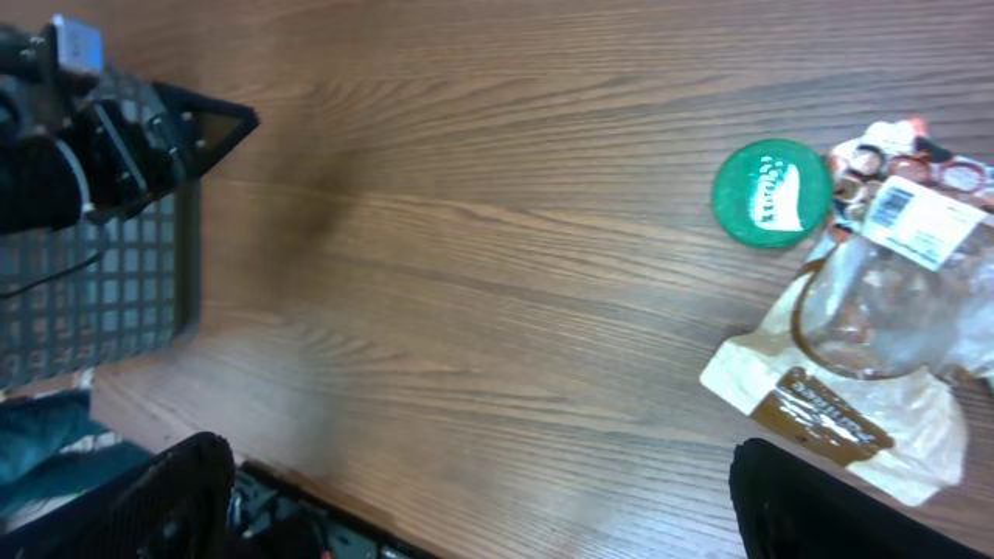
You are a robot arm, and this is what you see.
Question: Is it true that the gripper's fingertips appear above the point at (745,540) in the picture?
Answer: Yes

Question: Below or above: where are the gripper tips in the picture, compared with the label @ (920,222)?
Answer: Below

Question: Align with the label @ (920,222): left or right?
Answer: Right

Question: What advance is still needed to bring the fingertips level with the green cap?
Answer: 22.2 cm

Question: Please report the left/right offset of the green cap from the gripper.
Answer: 16.5 cm right

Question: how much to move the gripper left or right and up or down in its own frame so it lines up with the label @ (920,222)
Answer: 24.9 cm right; 2.1 cm down

